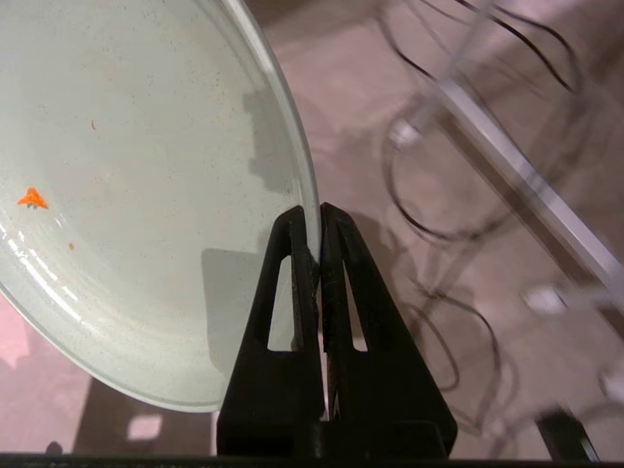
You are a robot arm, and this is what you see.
Input: the depth at the surface at (376, 149)?
Output: About 0.727 metres
Input: quick q: the surface at (550, 192) farther from cam than the surface at (342, 146)? Answer yes or no.
Output: No
Input: Pick the farther one: the surface at (445, 339) or the surface at (330, 34).
Output: The surface at (330, 34)
Input: how far away is the surface at (564, 197) from the camera in this shot
Output: About 0.717 metres
Input: Give me the range from the camera to the surface at (462, 281).
Output: About 0.680 metres
Input: Find the distance between the surface at (550, 192) and the surface at (342, 146).
Output: About 0.318 metres
